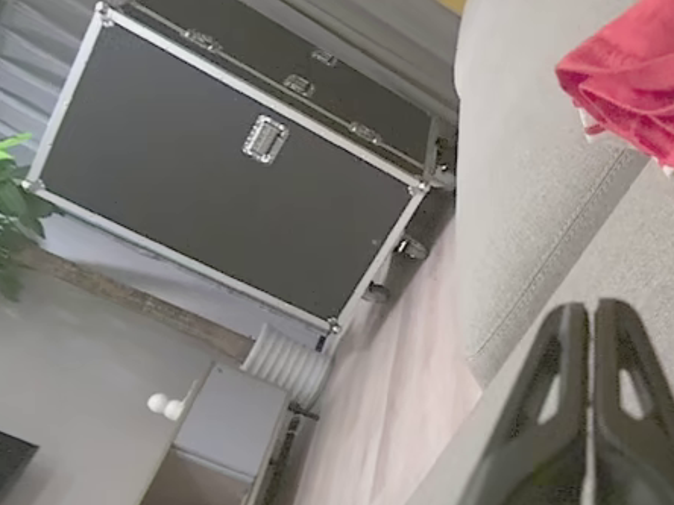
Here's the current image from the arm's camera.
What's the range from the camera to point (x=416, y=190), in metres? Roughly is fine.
Somewhere near 2.75 m.
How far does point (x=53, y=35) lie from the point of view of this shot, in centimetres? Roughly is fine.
Point (x=53, y=35) sits about 394 cm away.
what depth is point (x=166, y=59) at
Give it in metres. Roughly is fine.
That's 2.70 m.
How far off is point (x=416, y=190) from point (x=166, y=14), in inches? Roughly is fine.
About 40 in, straight-line.
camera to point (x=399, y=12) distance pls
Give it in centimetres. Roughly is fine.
358 cm, roughly.
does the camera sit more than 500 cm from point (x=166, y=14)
No
